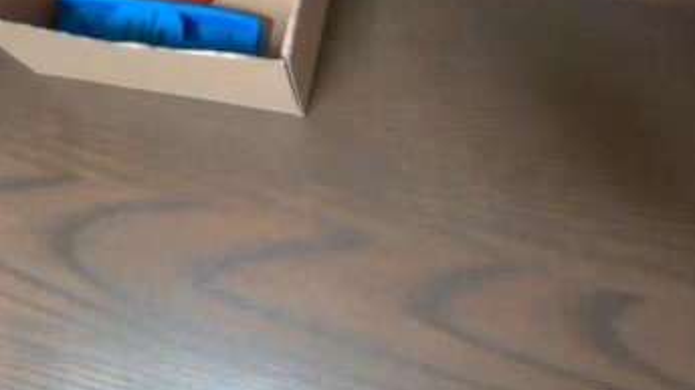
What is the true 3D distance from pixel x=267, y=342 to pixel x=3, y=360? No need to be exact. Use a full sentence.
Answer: In the real scene, pixel x=267, y=342 and pixel x=3, y=360 are separated by 18 centimetres, point to point.
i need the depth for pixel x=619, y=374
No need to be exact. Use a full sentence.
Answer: In camera coordinates, pixel x=619, y=374 has a depth of 39 centimetres.
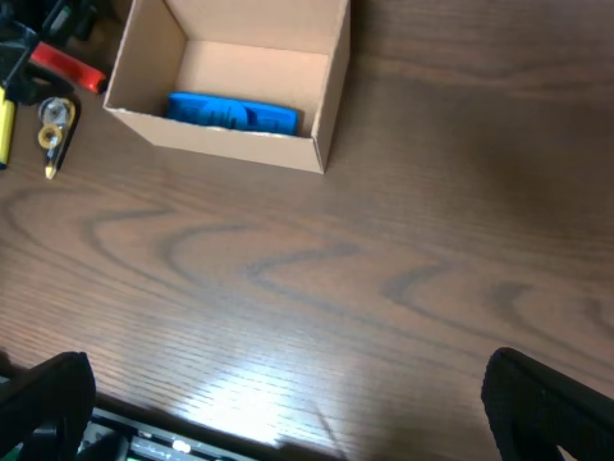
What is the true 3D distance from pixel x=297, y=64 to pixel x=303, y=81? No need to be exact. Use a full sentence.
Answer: In the real scene, pixel x=297, y=64 and pixel x=303, y=81 are separated by 2 centimetres, point to point.
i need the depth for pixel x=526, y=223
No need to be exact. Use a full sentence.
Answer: In camera coordinates, pixel x=526, y=223 has a depth of 39 centimetres.
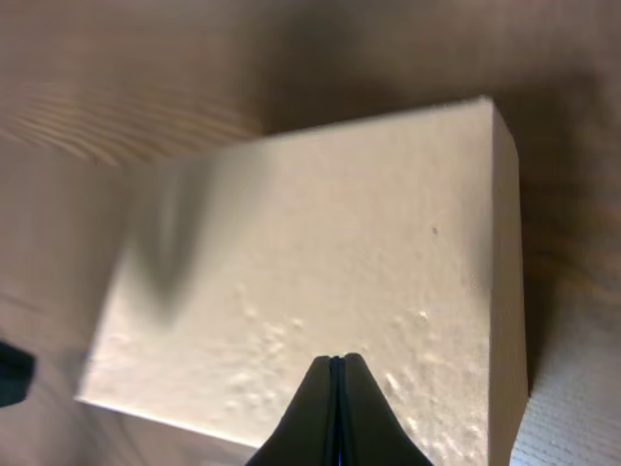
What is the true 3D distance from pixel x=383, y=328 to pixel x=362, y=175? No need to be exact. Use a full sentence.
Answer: In the real scene, pixel x=383, y=328 and pixel x=362, y=175 are separated by 6 centimetres, point to point.
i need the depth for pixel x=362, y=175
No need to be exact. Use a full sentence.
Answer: In camera coordinates, pixel x=362, y=175 has a depth of 17 centimetres.
